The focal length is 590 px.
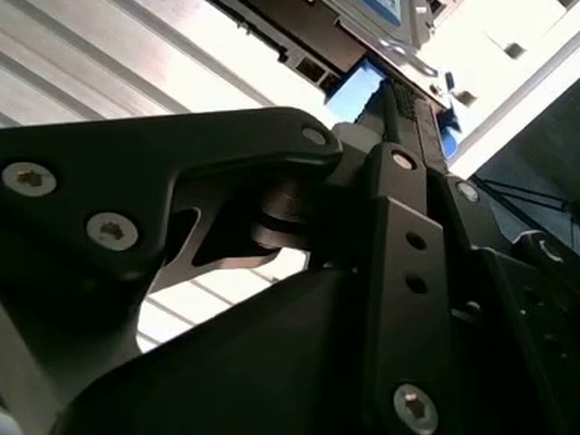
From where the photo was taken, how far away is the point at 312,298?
8.4 centimetres

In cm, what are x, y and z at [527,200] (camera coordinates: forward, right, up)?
(126.6, 52.7, 3.7)

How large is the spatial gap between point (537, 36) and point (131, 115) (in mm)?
250

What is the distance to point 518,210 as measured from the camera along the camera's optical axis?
1137mm

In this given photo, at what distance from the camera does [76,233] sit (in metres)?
0.075

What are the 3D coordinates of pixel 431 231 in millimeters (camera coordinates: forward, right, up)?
(97, 24, -2)

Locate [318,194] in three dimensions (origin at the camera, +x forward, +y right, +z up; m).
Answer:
(0.112, 0.006, 0.004)

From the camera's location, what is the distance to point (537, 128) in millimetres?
1201

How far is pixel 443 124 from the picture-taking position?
17.8 centimetres

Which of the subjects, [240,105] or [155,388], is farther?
[240,105]

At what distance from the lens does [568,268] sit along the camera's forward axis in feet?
0.347

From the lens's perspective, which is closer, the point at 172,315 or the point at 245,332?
the point at 245,332

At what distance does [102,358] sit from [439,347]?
0.135ft

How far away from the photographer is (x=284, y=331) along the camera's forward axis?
7.7 centimetres

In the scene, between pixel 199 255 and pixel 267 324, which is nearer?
pixel 267 324

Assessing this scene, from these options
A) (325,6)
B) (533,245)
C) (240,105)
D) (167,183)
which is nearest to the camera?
(167,183)

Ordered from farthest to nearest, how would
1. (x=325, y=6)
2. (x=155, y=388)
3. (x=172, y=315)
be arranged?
1. (x=172, y=315)
2. (x=325, y=6)
3. (x=155, y=388)

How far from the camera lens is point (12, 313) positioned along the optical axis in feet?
0.248

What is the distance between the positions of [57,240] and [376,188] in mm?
54

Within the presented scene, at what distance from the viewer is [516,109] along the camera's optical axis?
33.9cm

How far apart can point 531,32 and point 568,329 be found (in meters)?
0.272

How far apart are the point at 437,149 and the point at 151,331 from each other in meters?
0.401
